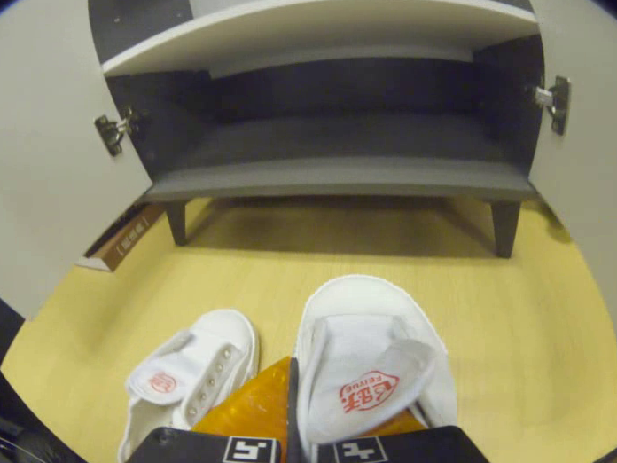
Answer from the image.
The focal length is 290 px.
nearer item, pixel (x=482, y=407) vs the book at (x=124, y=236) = pixel (x=482, y=407)
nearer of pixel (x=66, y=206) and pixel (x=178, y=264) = pixel (x=66, y=206)
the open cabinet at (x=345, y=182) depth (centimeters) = 26.9
